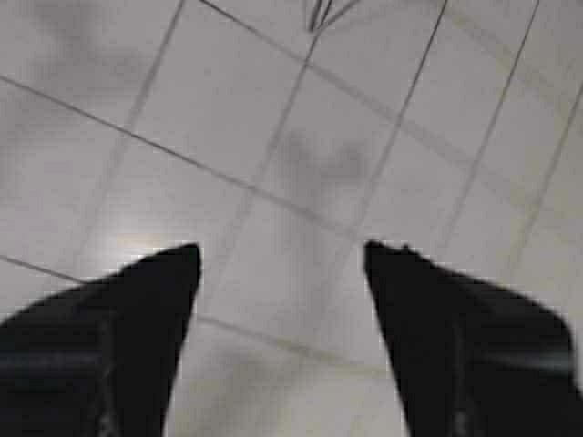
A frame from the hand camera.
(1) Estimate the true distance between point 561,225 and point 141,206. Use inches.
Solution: Straight line: 42.5 inches.
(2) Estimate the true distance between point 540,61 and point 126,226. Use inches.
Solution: Straight line: 40.1 inches.
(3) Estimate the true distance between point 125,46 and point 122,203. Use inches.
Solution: Straight line: 9.9 inches.
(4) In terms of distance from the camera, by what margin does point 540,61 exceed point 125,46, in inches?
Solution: It's 17.3 inches farther away.
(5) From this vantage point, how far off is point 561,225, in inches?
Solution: I'd say 60.9 inches.
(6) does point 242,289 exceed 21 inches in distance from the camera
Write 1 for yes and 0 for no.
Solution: 1
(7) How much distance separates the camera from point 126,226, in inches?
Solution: Point 126,226 sits about 39.9 inches away.
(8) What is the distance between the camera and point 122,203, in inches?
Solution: Point 122,203 sits about 39.5 inches away.
